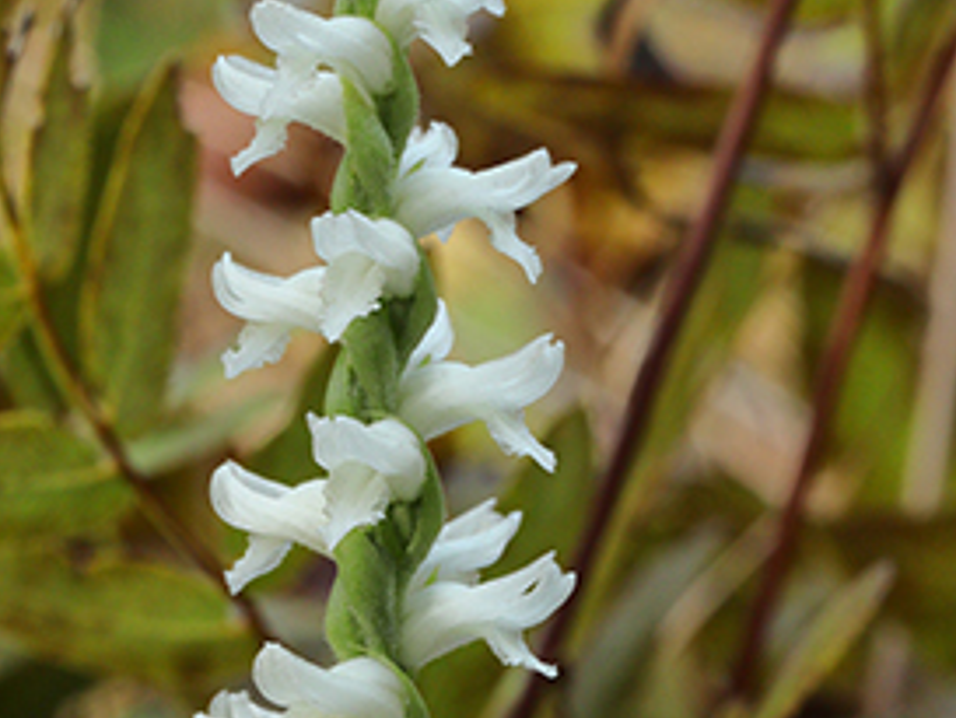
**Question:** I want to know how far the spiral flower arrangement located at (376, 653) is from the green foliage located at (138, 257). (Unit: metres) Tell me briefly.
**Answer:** Straight line: 0.08 m.

